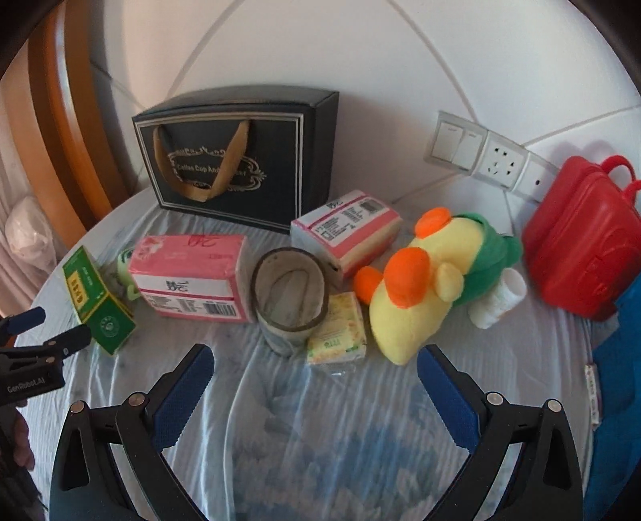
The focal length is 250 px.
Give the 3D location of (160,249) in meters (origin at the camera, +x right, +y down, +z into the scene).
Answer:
(-0.139, -0.022, 0.191)

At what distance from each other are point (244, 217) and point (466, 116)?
0.344 metres

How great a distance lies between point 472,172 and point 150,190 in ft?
1.900

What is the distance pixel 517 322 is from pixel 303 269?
30.5 cm

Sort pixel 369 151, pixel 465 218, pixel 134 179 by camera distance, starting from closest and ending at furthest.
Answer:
1. pixel 465 218
2. pixel 369 151
3. pixel 134 179

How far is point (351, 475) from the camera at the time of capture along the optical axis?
16.1 cm

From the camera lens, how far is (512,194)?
0.298m

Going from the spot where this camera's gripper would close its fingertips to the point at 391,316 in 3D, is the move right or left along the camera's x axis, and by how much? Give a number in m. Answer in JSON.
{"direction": "right", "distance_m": 0.063}

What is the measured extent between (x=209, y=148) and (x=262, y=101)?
0.089 metres

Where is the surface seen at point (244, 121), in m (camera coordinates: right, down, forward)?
(-0.070, -0.153, 0.207)

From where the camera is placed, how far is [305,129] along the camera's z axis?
209mm

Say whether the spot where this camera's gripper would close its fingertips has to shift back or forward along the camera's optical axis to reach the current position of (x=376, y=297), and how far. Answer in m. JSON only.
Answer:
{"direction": "forward", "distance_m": 0.089}

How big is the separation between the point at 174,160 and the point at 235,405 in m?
0.307

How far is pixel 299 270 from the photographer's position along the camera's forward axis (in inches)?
11.40

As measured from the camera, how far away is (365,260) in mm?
273

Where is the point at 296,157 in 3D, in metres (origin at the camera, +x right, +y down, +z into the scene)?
(-0.019, -0.120, 0.235)

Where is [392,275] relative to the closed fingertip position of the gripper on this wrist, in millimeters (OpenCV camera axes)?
(57, -36, 50)

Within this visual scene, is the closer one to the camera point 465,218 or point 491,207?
point 465,218

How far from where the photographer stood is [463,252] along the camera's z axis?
188 mm

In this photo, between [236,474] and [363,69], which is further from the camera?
[363,69]

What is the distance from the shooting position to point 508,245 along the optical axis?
0.194 meters

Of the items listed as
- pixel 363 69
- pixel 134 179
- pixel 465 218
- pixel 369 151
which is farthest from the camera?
pixel 134 179

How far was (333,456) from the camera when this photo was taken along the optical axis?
0.172 meters

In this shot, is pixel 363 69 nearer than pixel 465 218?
No

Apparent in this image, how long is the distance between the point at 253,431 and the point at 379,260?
239 millimetres

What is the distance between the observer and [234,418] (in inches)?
7.36

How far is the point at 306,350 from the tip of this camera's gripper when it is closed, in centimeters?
11.0
